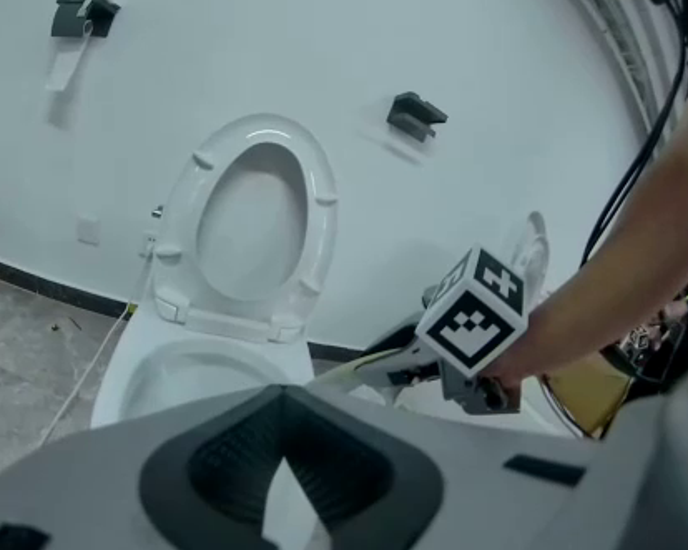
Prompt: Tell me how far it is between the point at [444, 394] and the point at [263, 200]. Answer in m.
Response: 0.467

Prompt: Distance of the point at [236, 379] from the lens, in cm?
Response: 51.6

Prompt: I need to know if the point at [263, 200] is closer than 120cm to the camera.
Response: Yes

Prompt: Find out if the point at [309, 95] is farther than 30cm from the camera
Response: Yes

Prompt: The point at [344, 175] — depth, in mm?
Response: 837

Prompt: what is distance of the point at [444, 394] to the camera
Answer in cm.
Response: 23.2

